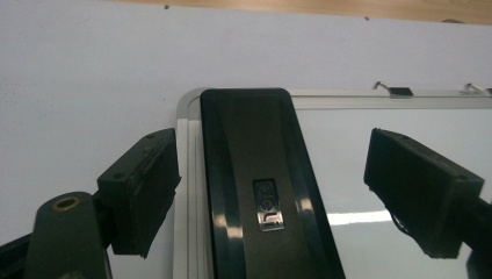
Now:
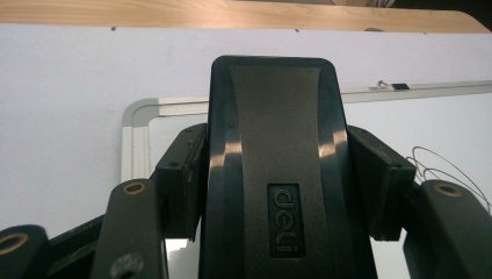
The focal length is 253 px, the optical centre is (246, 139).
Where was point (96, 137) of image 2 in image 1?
[148, 127]
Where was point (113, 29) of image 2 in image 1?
[166, 8]
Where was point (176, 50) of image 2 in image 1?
[233, 34]
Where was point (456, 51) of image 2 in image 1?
out of view
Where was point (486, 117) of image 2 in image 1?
out of view
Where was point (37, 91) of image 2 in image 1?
[89, 71]
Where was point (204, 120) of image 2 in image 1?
hidden
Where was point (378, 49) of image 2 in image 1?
[463, 45]
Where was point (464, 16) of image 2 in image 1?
out of view
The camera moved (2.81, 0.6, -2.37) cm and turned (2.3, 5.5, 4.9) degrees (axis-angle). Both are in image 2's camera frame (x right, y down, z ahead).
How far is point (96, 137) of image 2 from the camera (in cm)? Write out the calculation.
Match in image 1: (148, 127)
Lens distortion: small
Corrected for the turn = (148, 127) rotated by (-2.3, -5.5, -4.9) degrees = (119, 147)
Disparity in x = 119 - 96 = 23 px
Pixels from centre = 119 - 246 = -127 px
Depth = (focal length * move right - pixels from centre * move ahead) / disparity = (253 * 2.81 - (-127) * (-2.37)) / 23 = (710.93 - 300.99) / 23 = 409.94 / 23 = 17.8 cm
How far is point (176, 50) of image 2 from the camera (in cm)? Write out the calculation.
Match in image 1: (233, 34)
Lens distortion: small
Corrected for the turn = (233, 34) rotated by (-2.3, -5.5, -4.9) degrees = (200, 47)
Disparity in x = 200 - 176 = 24 px
Pixels from centre = 200 - 246 = -46 px
Depth = (focal length * move right - pixels from centre * move ahead) / disparity = (253 * 2.81 - (-46) * (-2.37)) / 24 = (710.93 - 109.02) / 24 = 601.91 / 24 = 25.1 cm
